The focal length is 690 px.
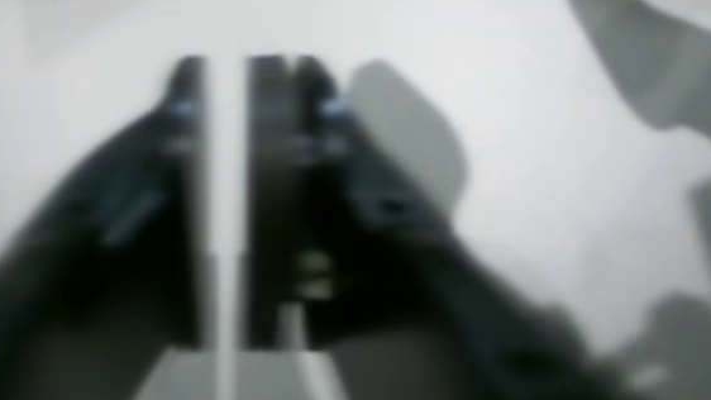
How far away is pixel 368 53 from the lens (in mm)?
184

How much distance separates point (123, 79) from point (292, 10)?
0.053 meters

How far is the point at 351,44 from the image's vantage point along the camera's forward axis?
0.184 metres

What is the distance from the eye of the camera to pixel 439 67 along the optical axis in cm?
18.1

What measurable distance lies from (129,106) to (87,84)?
0.016 metres

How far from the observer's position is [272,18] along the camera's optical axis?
0.617ft

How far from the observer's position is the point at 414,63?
182 mm

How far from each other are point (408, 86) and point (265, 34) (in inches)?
1.66

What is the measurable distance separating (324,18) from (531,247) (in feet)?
0.260

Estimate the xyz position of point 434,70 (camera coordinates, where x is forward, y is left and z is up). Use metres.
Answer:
(0.181, -0.020, 0.034)

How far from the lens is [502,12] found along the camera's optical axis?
0.596 feet

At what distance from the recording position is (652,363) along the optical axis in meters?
0.166

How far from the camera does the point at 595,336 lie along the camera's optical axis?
0.551ft

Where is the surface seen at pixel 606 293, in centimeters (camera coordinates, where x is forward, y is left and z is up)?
(16.9, -5.5, -2.0)

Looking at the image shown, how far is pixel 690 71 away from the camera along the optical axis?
0.574ft

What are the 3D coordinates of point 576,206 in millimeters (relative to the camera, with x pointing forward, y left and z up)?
(173, -51, -1)

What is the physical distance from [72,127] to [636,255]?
14.9cm
